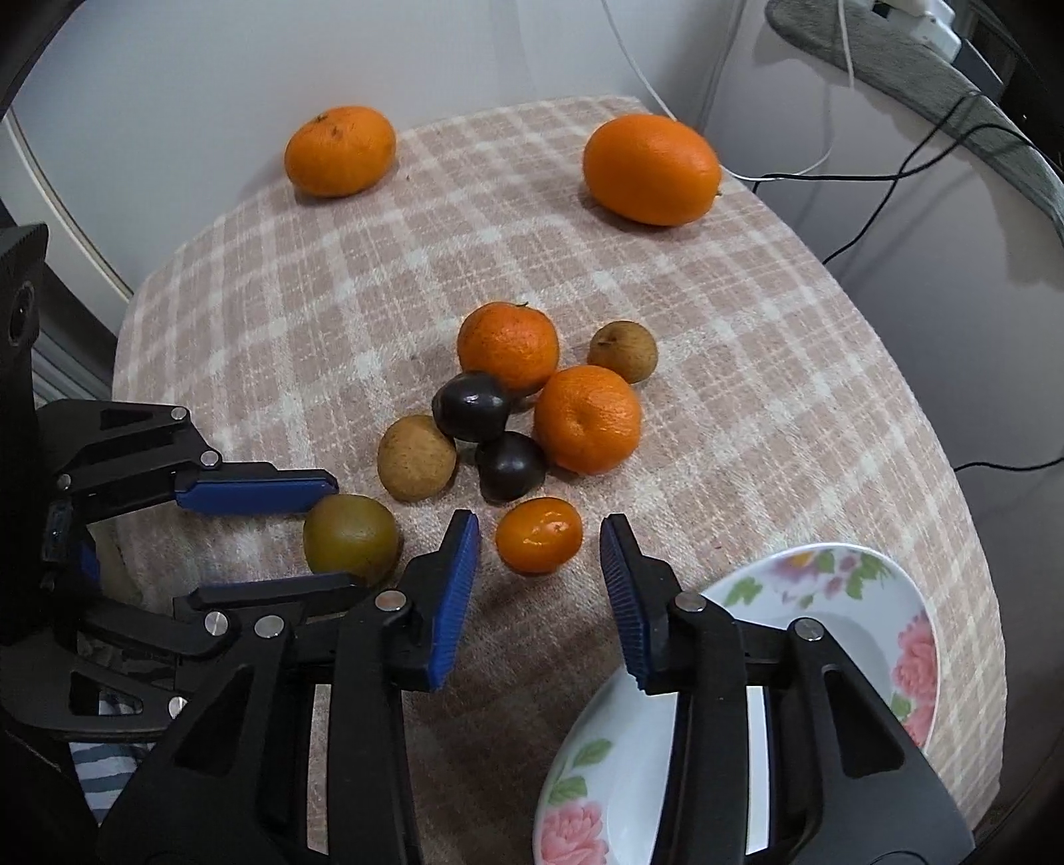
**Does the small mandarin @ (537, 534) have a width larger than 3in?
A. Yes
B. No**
B

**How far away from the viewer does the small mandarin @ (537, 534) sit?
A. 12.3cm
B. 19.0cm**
A

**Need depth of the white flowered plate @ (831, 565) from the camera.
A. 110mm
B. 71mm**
A

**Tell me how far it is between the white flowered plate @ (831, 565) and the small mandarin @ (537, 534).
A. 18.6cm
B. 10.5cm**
B

